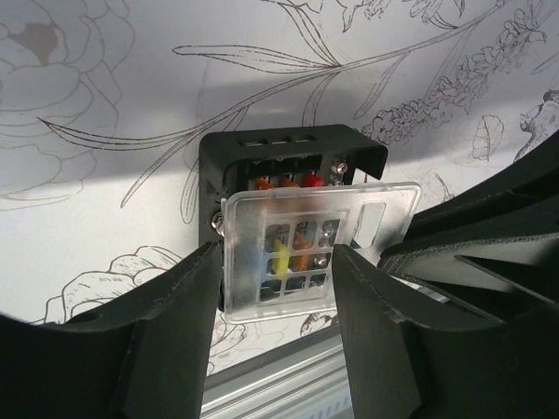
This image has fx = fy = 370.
Relative to the camera, the point at (197, 316) sits at a depth of 10.5 cm.
From where the picture was taken, the point at (438, 81) is about 22.2 cm away.
Relative to the camera, the point at (71, 79) sits at a depth of 13.1 cm.
Between the point at (282, 77) and the point at (438, 81), the distance is 11.0 cm.
As the crow flies, the point at (71, 79) to the point at (197, 188) is 7.1 cm.
